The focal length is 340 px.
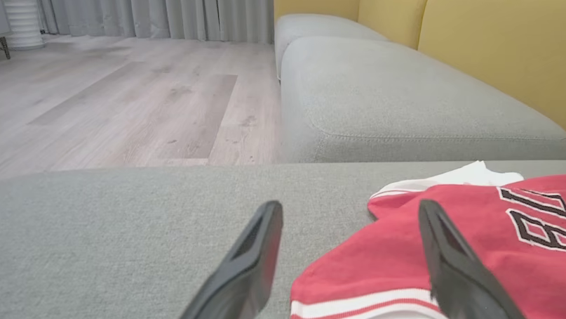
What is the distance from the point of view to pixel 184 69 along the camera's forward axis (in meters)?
2.367

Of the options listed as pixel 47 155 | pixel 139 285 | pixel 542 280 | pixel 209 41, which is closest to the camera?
pixel 542 280

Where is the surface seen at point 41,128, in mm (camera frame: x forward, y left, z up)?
(1445, 887, 109)

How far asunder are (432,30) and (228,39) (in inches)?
97.34

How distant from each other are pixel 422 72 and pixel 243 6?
112.42 inches

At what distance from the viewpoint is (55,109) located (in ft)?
5.404

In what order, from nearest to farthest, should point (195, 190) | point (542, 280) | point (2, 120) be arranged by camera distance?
point (542, 280)
point (195, 190)
point (2, 120)

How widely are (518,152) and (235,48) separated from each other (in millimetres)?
2874

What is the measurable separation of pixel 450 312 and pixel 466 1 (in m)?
1.325

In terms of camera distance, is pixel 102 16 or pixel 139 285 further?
pixel 102 16

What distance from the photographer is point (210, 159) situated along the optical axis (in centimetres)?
121.2

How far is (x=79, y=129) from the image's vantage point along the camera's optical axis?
4.728 feet

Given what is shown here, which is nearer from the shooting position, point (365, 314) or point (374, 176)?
point (365, 314)

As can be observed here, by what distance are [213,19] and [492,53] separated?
293.0 centimetres

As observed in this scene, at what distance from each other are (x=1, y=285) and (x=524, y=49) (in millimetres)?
1054

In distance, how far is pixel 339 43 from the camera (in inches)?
49.39

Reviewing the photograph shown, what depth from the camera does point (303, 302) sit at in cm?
18.6

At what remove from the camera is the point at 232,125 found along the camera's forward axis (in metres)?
1.496

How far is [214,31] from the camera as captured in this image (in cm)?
345.9

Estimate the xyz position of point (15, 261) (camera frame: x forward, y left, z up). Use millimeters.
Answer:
(253, 177, -68)

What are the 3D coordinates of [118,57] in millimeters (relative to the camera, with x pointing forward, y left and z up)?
(2651, 1119, 701)

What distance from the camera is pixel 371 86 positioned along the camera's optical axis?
28.56 inches

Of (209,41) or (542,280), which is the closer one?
(542,280)
